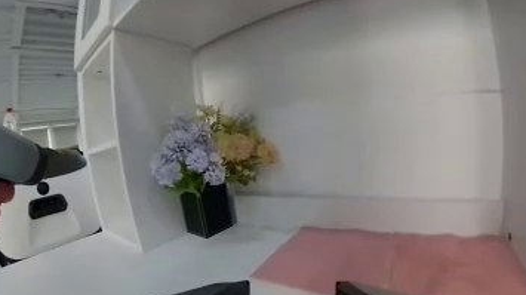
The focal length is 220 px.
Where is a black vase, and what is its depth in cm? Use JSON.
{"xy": [208, 212], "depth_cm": 50.0}
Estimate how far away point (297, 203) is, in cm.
49.3
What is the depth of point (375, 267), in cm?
30.7
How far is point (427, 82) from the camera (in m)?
0.35
